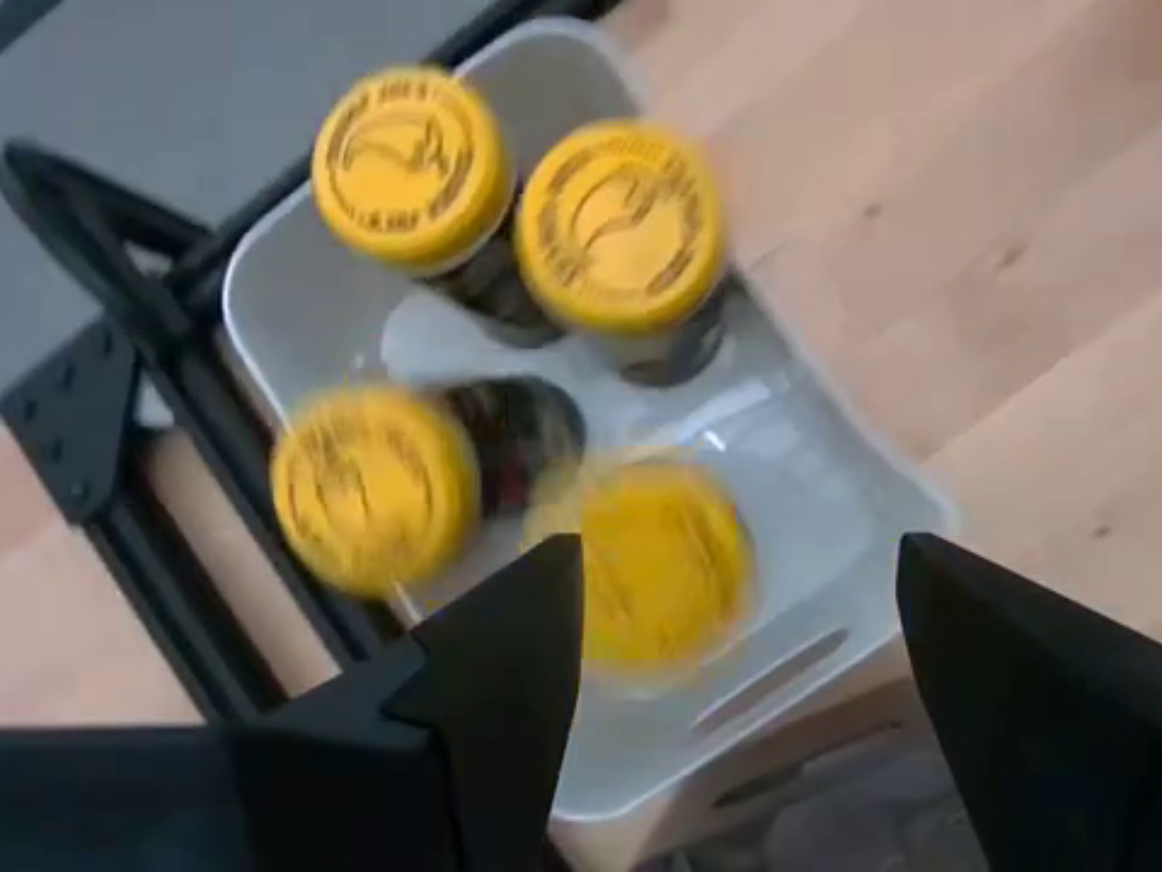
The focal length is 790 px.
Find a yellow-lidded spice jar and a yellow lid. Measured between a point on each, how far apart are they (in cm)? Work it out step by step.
Yellow-lidded spice jar: at (403, 461), depth ≈ 17.8 cm
Yellow lid: at (618, 231), depth ≈ 17.9 cm
Gap across the image ≈ 7.2 cm
Depth gap = 17.9 - 17.8 = 0.1 cm
Distance = √(gap across the image² + depth gap²) = √(7.2² + 0.1²) = 7.2 cm
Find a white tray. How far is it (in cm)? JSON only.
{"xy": [328, 318], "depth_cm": 27.1}
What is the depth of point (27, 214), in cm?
26.7
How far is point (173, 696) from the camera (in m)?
0.311
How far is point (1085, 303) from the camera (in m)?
0.275
